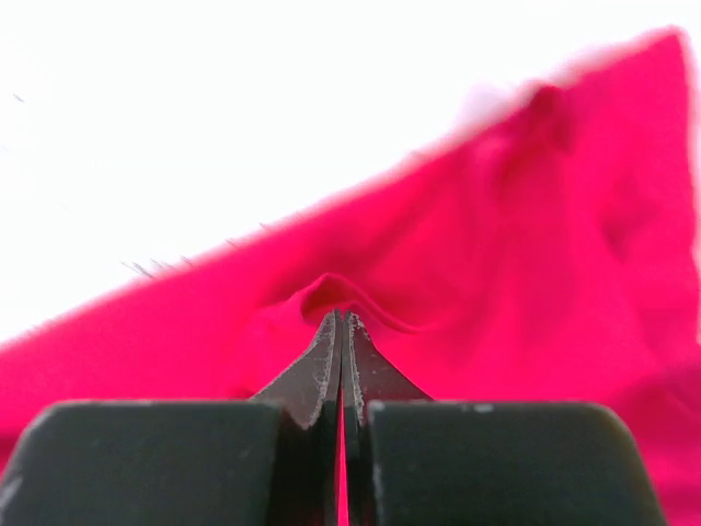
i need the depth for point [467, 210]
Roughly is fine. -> The depth is 18 cm.
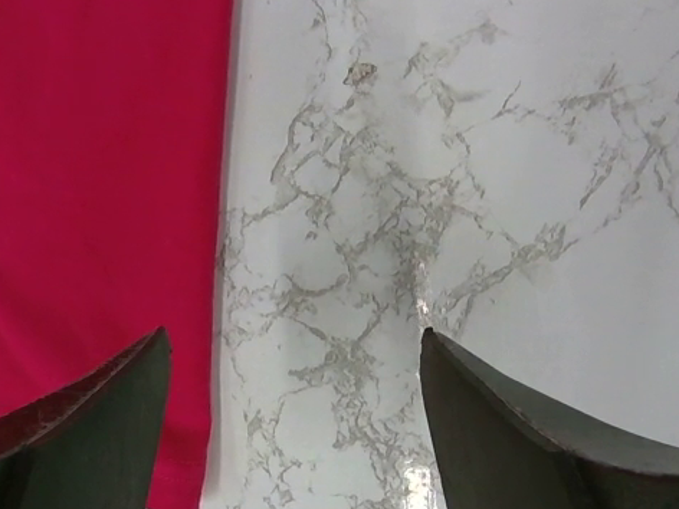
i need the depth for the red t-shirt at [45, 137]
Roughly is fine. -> The depth is 21 cm.
